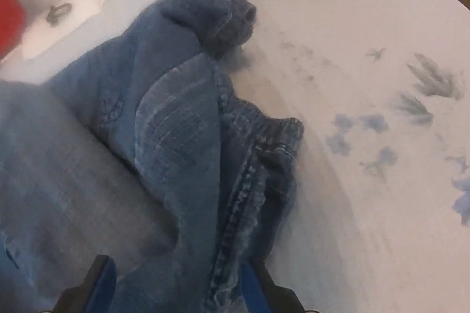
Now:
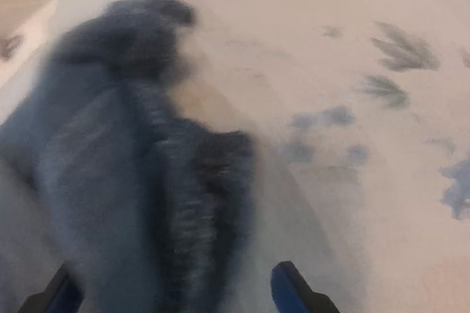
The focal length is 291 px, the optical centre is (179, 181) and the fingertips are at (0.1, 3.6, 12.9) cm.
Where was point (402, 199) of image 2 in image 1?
[419, 199]
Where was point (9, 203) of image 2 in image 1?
[67, 146]
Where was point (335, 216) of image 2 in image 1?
[363, 204]
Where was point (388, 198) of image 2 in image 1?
[409, 196]
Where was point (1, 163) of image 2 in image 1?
[62, 108]
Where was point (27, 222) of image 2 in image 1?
[87, 165]
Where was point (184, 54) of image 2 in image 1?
[244, 47]
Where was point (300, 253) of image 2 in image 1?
[332, 230]
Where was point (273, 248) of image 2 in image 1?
[310, 222]
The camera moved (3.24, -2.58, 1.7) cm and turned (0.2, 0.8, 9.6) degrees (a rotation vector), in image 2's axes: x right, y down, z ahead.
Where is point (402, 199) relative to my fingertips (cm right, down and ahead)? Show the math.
Same point in image 1: (419, 199)
Lens distortion: too large to triangulate
Depth ~ 13.6 cm
Right of the camera ~ 13.4 cm
Down from the camera ~ 1.1 cm
Offset = (right, down, depth) - fingertips = (13.4, 1.1, 13.6) - (0.1, 3.6, 12.9) = (13.3, -2.5, 0.7) cm
Would the fingertips close on that exact spot? no
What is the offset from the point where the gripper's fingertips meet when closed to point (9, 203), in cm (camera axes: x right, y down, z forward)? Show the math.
Same point in image 1: (67, 146)
Lens distortion: too large to triangulate
Depth ~ 18.0 cm
Right of the camera ~ -12.1 cm
Down from the camera ~ 1.5 cm
Offset = (right, down, depth) - fingertips = (-12.1, 1.5, 18.0) - (0.1, 3.6, 12.9) = (-12.2, -2.1, 5.1) cm
Would the fingertips close on that exact spot? no
